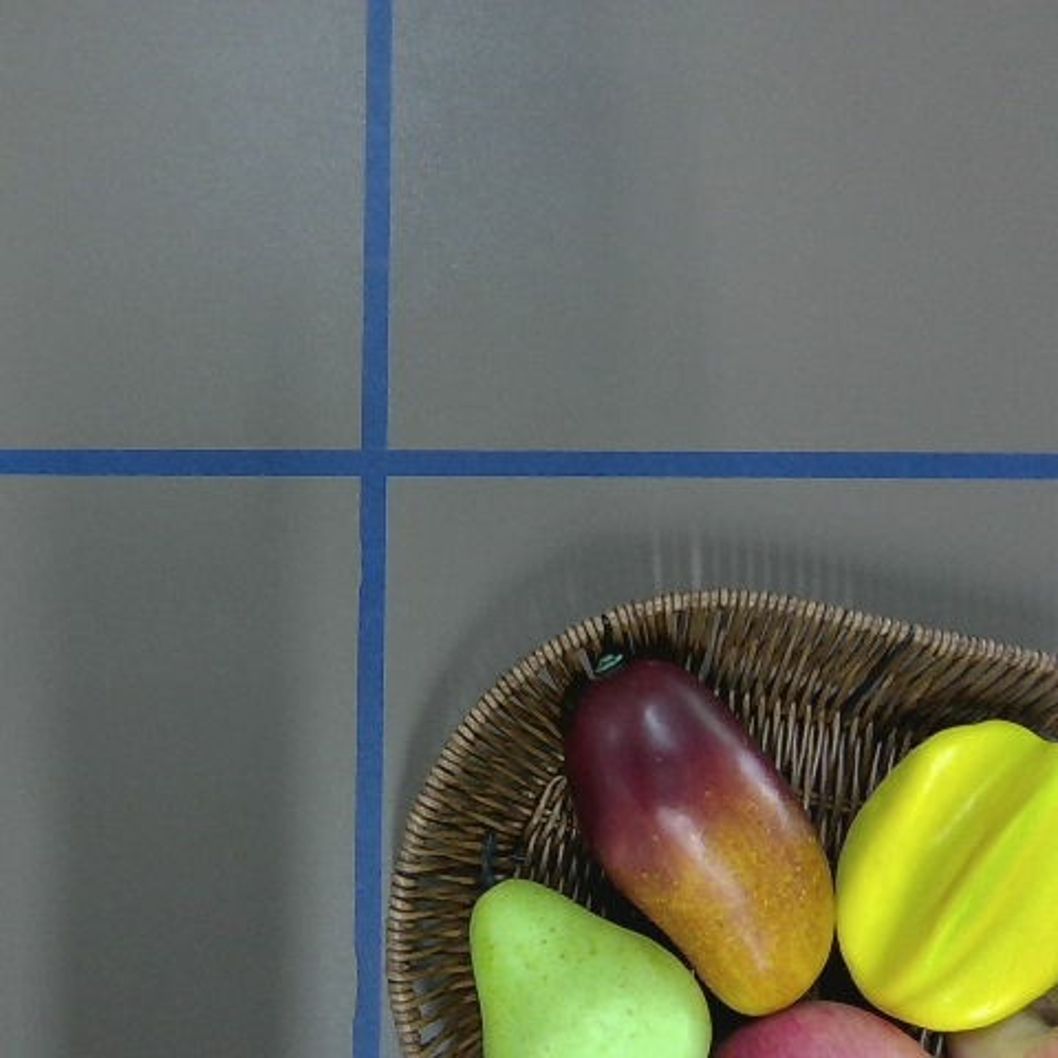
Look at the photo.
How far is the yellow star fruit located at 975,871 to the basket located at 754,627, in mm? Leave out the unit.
99
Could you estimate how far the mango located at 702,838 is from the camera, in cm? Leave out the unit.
31.6
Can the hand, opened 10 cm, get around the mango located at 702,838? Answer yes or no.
yes
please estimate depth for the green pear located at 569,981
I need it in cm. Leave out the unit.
31.7
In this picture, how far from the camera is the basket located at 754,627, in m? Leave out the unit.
0.351
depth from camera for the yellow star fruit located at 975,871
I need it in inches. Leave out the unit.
12.5
